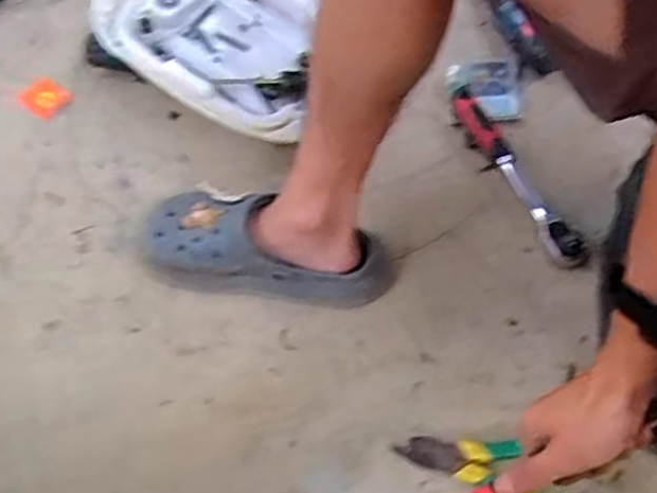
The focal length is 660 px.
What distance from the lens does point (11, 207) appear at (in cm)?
79.2

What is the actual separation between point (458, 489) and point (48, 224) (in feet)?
1.779

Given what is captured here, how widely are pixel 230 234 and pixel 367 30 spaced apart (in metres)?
0.253

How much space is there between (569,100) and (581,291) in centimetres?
25.2

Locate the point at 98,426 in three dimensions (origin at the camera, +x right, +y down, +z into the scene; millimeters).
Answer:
(-232, 181, 662)

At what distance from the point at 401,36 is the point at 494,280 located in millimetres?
304

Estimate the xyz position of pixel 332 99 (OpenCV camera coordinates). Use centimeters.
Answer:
(0.3, -13.1, 58.5)

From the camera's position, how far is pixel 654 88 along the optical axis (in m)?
0.447

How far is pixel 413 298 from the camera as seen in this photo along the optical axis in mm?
707

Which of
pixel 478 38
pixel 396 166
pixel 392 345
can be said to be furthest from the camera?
pixel 478 38

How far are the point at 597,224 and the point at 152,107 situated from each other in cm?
56.4

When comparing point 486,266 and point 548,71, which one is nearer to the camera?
point 486,266

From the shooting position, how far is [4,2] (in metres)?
0.961

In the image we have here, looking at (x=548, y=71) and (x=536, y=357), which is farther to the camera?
(x=548, y=71)

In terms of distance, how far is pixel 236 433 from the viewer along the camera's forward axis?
65.0 cm

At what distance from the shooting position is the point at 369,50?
21.19 inches

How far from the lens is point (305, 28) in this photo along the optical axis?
866mm

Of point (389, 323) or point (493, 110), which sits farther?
point (493, 110)

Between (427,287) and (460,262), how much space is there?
1.89 inches

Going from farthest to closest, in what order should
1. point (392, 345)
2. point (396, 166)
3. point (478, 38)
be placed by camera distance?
point (478, 38) → point (396, 166) → point (392, 345)

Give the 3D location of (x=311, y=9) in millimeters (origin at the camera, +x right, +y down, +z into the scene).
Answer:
(-23, -317, 878)

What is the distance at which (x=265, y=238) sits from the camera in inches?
26.24

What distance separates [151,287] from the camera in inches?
28.75
